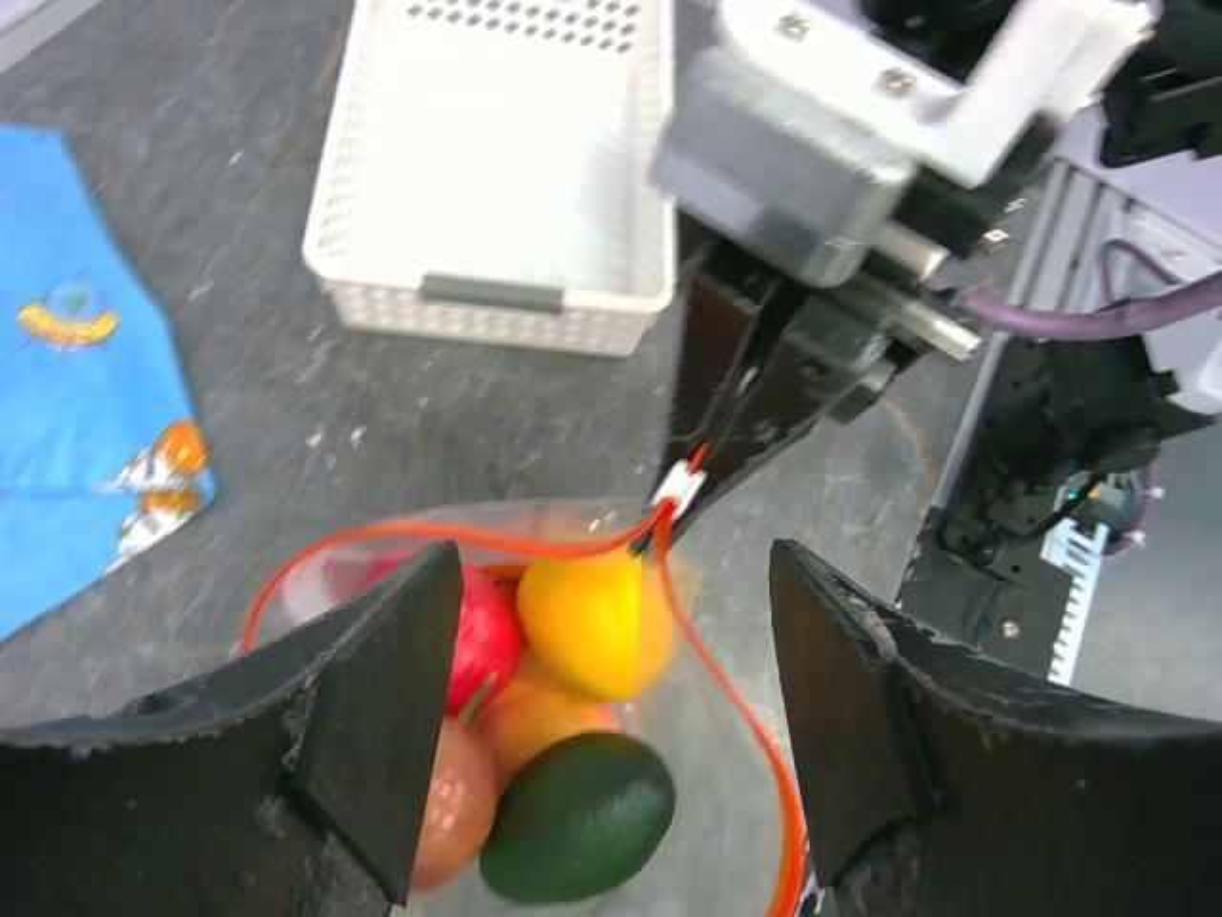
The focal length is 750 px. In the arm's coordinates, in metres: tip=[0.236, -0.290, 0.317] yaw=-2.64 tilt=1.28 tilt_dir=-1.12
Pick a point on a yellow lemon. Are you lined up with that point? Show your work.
Yellow lemon: at (596, 612)
Spot straight below the gripper: (547, 669)
Error right in the picture ≈ 0.020 m
Error up in the picture ≈ 0.021 m
Picture right, in the arm's axes = (cos(yaw), sin(yaw)) = (cos(-2.64), sin(-2.64)) = (-0.877, -0.481)
Picture up, in the arm's axes = (-sin(yaw), cos(yaw)) = (0.481, -0.877)
Move = error right × picture right + error up × picture up = 0.020 × (-0.877, -0.481) + 0.021 × (0.481, -0.877) = (-0.007, -0.028) m
Target = tip + move = (0.236, -0.290) + (-0.007, -0.028) = (0.229, -0.318) m
Length of the move = √((-0.007)² + (-0.028)²) = 0.029 m
Lined up (within 0.02 m)? 0.029 ≥ 0.02, so no
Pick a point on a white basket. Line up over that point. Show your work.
White basket: at (485, 209)
Spot straight below the gripper: (547, 669)
Error right in the picture ≈ -0.047 m
Error up in the picture ≈ 0.329 m
Picture right, in the arm's axes = (cos(yaw), sin(yaw)) = (cos(-2.64), sin(-2.64)) = (-0.877, -0.481)
Picture up, in the arm's axes = (-sin(yaw), cos(yaw)) = (0.481, -0.877)
Move = error right × picture right + error up × picture up = -0.047 × (-0.877, -0.481) + 0.329 × (0.481, -0.877) = (0.199, -0.266) m
Target = tip + move = (0.236, -0.290) + (0.199, -0.266) = (0.435, -0.556) m
Length of the move = √(0.199² + (-0.266)²) = 0.332 m
Already lined up (within 0.02 m)? 0.332 ≥ 0.02, so no
